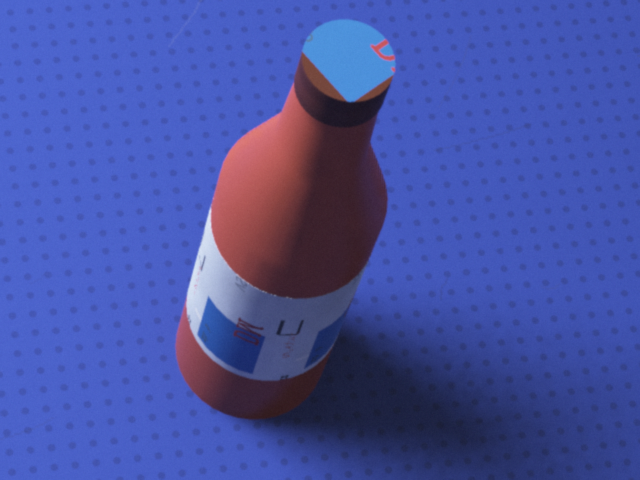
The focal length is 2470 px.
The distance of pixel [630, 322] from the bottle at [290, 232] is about 23.0 cm.
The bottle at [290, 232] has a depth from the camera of 83.7 cm.
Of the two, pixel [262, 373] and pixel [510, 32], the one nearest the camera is pixel [262, 373].
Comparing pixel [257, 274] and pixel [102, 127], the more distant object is pixel [102, 127].
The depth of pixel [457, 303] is 100.8 cm.
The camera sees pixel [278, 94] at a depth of 103.8 cm.
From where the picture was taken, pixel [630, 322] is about 101.7 cm away.
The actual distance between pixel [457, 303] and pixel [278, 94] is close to 11.8 cm.
